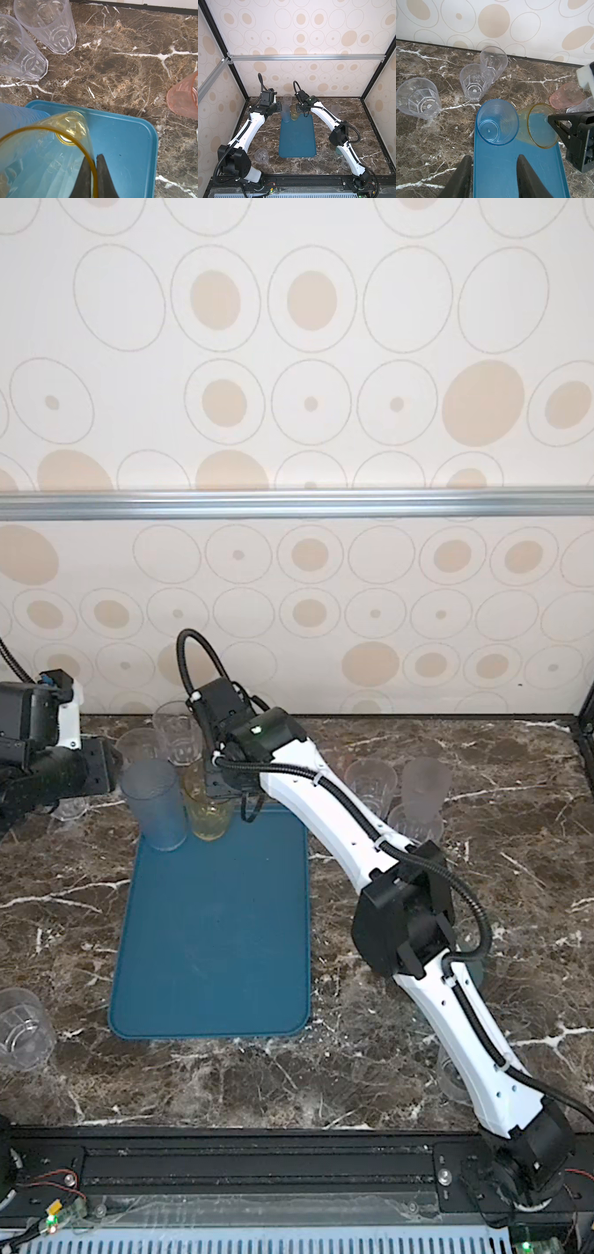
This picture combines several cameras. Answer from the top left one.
- Identify whether the tray located at <124, 137> is left or right of the gripper in the image.
Options: right | left
- right
- Please estimate how far the tray located at <124, 137> lies ahead of the gripper tips along its pointing axis.
Options: 5.5 in | 3.7 in | 2.5 in
- 3.7 in
